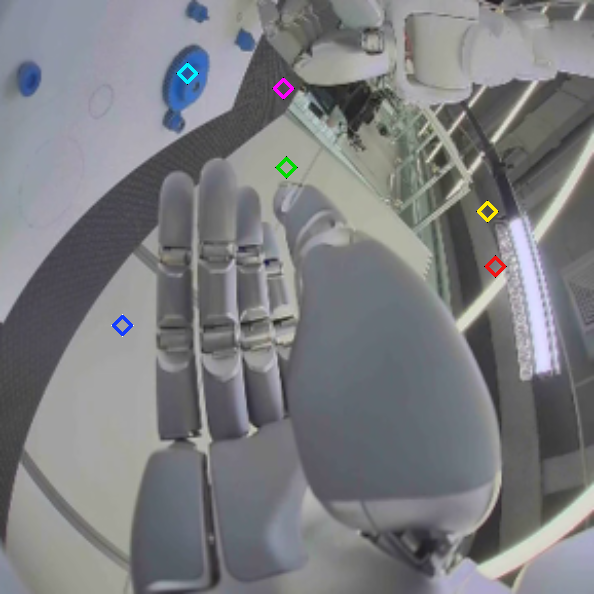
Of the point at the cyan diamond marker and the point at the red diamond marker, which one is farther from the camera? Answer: I think the point at the red diamond marker.
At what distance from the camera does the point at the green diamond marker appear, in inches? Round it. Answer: 45 inches.
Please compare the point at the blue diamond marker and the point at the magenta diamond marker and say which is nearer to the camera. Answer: The point at the magenta diamond marker, I think.
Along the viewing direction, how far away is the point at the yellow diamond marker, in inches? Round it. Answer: That's 79 inches.
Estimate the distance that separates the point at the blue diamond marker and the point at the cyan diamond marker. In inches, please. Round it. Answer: Approximately 30 inches.
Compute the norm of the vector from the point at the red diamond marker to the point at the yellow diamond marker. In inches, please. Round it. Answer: That's roughly 25 inches.
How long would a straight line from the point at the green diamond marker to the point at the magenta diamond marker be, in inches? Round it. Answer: 26 inches or so.
